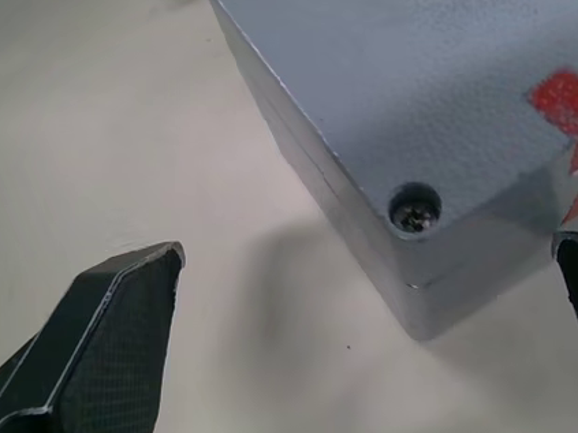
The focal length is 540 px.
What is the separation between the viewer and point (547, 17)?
0.297 ft

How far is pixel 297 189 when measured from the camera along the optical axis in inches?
6.39

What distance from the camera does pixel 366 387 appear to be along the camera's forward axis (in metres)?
0.130

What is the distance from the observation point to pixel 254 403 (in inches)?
5.34

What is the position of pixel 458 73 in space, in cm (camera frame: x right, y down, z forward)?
(2.9, -2.5, 9.0)

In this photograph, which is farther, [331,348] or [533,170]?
[331,348]

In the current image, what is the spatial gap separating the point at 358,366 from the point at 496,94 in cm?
7.7

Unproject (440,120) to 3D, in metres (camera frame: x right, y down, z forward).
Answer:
(0.025, -0.016, 0.087)

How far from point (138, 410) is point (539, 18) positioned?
0.092 metres

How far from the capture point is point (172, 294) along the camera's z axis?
3.97 inches

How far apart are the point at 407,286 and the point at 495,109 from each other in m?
0.035

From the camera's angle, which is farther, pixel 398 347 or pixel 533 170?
pixel 398 347

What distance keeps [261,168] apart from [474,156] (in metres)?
0.095

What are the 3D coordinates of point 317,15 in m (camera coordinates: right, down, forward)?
(0.006, -0.039, 0.104)

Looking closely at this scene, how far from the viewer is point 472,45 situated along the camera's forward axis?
9.2cm

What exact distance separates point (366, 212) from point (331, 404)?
64 millimetres

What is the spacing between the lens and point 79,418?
63mm

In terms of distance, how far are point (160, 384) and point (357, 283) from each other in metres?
0.067

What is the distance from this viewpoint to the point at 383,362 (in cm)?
13.2

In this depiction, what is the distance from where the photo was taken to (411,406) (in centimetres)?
12.5
